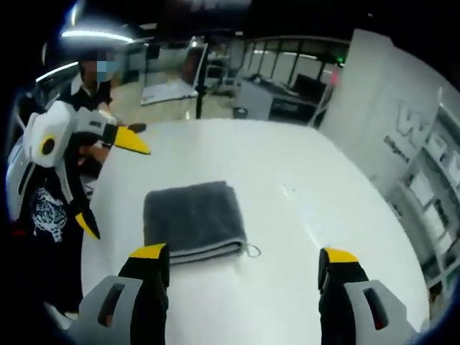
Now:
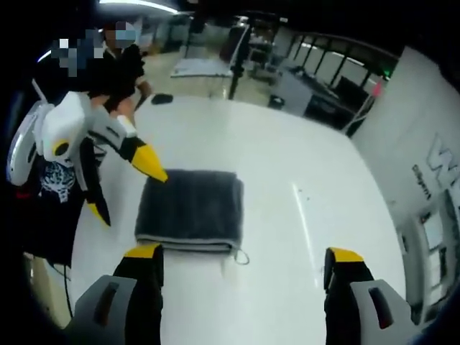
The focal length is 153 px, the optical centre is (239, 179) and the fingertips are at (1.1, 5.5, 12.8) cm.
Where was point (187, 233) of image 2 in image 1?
[195, 242]
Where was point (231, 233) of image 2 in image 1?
[236, 233]
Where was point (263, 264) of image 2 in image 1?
[272, 255]
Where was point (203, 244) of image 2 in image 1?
[213, 249]
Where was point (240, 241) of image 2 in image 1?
[246, 238]
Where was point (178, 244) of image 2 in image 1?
[189, 255]
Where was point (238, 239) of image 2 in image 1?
[244, 237]
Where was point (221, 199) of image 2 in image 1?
[218, 205]
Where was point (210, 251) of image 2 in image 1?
[221, 255]
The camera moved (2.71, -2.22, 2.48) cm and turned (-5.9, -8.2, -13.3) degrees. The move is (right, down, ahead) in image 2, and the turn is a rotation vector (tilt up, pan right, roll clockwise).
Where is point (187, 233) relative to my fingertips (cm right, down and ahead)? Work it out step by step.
Same point in image 1: (195, 242)
Lens distortion: small
Without the rotation = (195, 242) rotated by (5.9, 8.2, 13.3) degrees = (208, 214)
Parallax in x = 208 - 187 = 21 px
Pixels from centre = 208 - 239 = -31 px
Depth = (focal length * move right - pixels from centre * move ahead) / parallax = (153 * 2.71 - (-31) * 2.48) / 21 = (414.63 - (-76.88)) / 21 = 491.51 / 21 = 23.4 cm
Right of the camera ~ -8.8 cm
Down from the camera ~ 9.2 cm
Offset = (right, down, depth) - fingertips = (-8.8, 9.2, 23.4) - (1.1, 5.5, 12.8) = (-9.9, 3.7, 10.6) cm
Between the fingers? no
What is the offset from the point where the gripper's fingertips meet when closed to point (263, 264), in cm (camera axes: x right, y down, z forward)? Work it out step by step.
Same point in image 1: (272, 255)
Lens distortion: too large to triangulate
Depth by eye ~ 27.1 cm
Right of the camera ~ 4.8 cm
Down from the camera ~ 17.2 cm
Offset = (right, down, depth) - fingertips = (4.8, 17.2, 27.1) - (1.1, 5.5, 12.8) = (3.7, 11.7, 14.3) cm
Between the fingers? no
